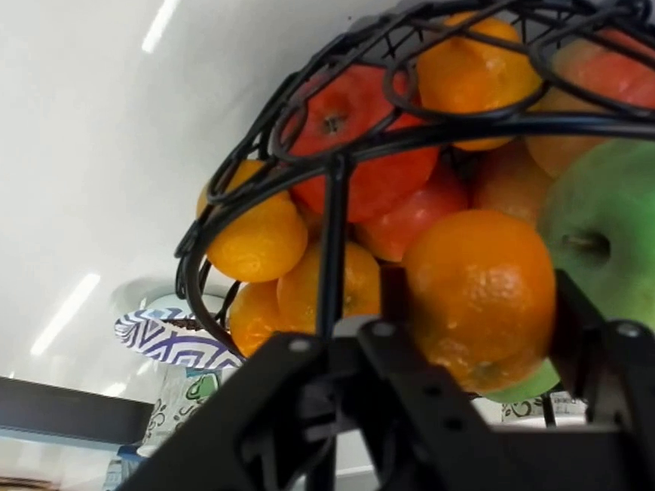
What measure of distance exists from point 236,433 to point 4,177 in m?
0.345

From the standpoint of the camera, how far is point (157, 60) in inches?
10.77

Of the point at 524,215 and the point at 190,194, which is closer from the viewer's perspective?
the point at 524,215

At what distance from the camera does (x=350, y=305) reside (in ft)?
0.847

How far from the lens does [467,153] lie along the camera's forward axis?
10.75 inches

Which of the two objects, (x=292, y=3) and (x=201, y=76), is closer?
(x=292, y=3)

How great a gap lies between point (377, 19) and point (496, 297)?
15.0 cm

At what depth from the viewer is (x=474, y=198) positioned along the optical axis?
0.272 m

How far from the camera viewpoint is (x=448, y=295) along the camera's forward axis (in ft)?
0.483

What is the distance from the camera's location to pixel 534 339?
0.480 ft

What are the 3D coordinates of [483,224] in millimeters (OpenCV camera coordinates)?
(45, -6, 156)

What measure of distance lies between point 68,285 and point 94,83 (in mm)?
272

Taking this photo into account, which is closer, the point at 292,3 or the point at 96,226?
the point at 292,3

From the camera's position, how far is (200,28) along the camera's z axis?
0.254 metres

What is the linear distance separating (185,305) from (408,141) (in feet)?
1.171

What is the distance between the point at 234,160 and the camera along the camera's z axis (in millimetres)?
220

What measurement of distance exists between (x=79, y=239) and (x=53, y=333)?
0.776 feet

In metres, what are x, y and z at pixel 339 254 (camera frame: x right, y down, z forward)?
(0.004, 0.003, 0.155)

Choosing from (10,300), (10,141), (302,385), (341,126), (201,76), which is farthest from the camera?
(10,300)

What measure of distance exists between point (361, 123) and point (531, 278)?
0.096 meters

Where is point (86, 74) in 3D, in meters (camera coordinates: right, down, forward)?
(-0.119, -0.085, 0.286)

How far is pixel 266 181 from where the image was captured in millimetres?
178

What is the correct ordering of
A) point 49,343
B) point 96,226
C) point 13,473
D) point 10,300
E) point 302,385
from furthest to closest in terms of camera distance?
point 13,473 → point 49,343 → point 10,300 → point 96,226 → point 302,385
